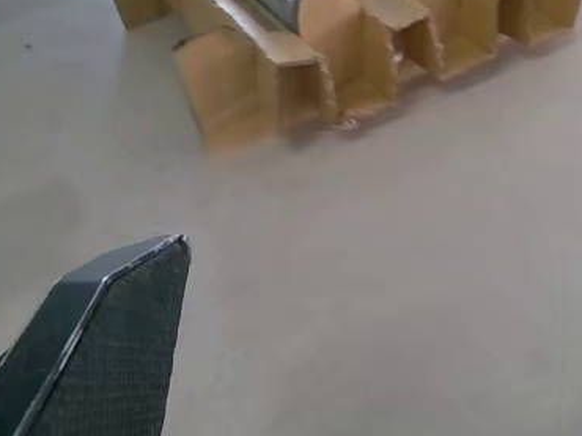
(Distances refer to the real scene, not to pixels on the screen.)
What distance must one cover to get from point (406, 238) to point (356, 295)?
2.7 cm

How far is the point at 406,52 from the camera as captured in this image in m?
0.248

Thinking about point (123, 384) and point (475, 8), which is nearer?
point (123, 384)

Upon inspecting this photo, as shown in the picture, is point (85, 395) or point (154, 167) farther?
point (154, 167)

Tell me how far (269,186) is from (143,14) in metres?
0.158

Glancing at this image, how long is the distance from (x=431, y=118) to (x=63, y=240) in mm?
139

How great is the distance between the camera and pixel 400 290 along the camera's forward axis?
176mm

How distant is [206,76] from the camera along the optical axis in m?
0.226

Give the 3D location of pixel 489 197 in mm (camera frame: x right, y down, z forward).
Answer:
(65, -7, 197)

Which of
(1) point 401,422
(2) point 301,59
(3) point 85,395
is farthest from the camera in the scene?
(2) point 301,59

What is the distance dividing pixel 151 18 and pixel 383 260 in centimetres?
21.2

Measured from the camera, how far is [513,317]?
160mm

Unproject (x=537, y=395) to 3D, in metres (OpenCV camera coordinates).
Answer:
(0.056, 0.041, 0.138)

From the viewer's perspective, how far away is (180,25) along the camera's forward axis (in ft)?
1.074

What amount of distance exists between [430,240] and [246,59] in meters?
0.094

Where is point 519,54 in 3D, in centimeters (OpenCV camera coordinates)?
(9.8, -7.0, 25.7)

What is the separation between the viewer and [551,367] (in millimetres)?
143

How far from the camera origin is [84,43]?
32.7 centimetres

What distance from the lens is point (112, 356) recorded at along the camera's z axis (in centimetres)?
7.4

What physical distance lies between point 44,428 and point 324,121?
0.196 meters

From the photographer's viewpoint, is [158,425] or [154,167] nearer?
[158,425]

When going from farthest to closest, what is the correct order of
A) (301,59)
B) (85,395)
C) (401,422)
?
(301,59) → (401,422) → (85,395)

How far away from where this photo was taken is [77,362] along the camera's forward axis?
0.219 feet
